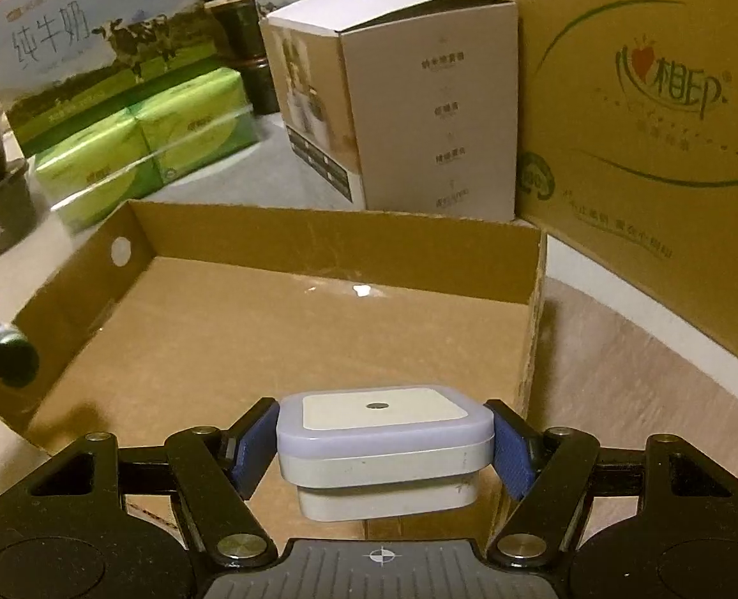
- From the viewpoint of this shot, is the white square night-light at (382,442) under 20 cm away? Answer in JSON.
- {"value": true}
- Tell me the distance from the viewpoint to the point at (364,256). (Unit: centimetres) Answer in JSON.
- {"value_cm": 32.2}
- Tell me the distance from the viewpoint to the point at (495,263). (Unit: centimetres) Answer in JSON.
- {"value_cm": 28.9}
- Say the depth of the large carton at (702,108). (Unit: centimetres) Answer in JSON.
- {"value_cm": 19.2}
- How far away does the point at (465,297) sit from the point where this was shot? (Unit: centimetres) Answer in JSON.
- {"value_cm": 31.7}
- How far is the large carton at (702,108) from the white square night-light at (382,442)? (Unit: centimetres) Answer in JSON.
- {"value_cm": 23.4}
